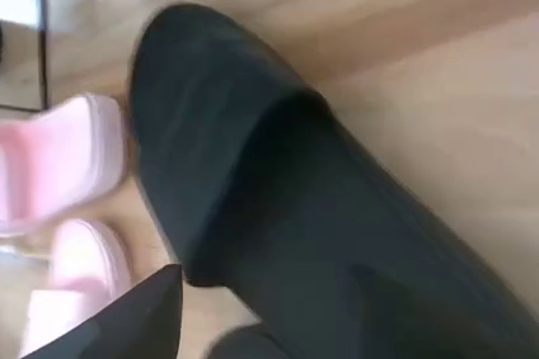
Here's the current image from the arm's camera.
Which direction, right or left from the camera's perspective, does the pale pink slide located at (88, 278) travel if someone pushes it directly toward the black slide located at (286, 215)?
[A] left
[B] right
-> B
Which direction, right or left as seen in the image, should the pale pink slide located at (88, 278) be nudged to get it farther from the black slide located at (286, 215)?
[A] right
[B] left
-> B
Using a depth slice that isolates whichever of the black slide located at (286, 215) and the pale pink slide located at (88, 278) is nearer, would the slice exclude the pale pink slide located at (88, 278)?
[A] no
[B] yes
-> B
